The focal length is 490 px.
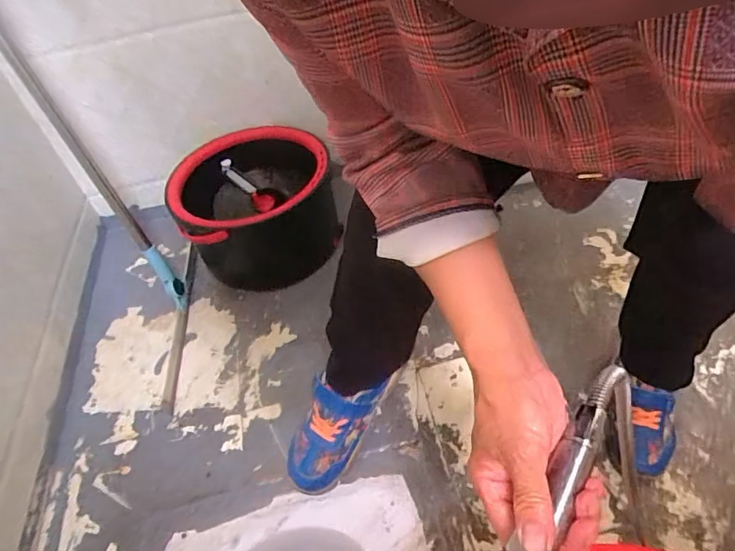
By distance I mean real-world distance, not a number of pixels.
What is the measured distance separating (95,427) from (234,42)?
70.2cm

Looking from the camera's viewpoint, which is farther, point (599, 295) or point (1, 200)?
point (599, 295)

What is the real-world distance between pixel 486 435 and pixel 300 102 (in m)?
0.774

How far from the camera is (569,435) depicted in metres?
0.327

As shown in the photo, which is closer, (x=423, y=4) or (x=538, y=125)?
(x=423, y=4)

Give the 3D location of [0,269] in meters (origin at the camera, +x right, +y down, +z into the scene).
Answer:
(-0.556, -0.009, 0.738)

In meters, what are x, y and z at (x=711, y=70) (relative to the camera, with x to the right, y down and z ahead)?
(0.105, -0.063, 0.150)

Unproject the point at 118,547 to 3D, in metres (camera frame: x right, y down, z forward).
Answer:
(-0.347, 0.378, 0.679)

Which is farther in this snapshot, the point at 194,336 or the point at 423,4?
the point at 194,336

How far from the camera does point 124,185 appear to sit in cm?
101.5

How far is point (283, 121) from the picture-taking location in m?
0.954

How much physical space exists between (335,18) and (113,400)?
0.785 m

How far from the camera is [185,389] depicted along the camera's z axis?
824 millimetres

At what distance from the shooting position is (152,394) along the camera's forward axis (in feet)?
2.680

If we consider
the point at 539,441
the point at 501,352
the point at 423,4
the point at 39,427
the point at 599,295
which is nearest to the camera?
the point at 423,4

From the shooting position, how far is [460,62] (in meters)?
0.214

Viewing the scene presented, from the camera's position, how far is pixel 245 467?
73.3cm

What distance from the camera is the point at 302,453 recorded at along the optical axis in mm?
708

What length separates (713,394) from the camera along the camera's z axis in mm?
902

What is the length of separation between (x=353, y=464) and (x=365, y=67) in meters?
0.604

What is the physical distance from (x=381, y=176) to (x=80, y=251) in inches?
33.23

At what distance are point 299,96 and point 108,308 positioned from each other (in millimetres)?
582

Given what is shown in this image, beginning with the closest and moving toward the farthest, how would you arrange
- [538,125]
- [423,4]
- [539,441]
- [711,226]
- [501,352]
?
[423,4] < [538,125] < [539,441] < [501,352] < [711,226]
